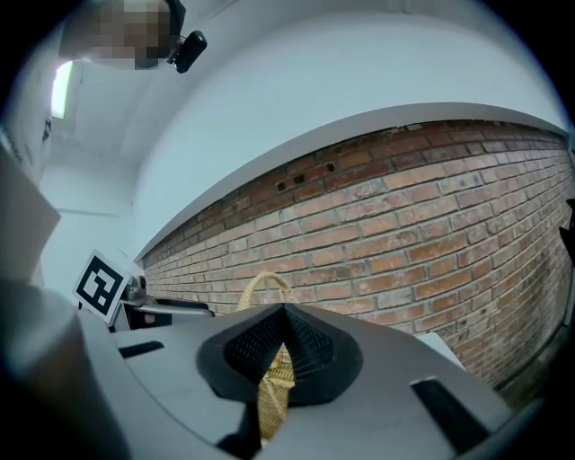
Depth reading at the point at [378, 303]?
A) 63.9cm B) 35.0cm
B
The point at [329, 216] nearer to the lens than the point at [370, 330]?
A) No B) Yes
A
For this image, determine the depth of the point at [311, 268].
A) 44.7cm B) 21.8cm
A
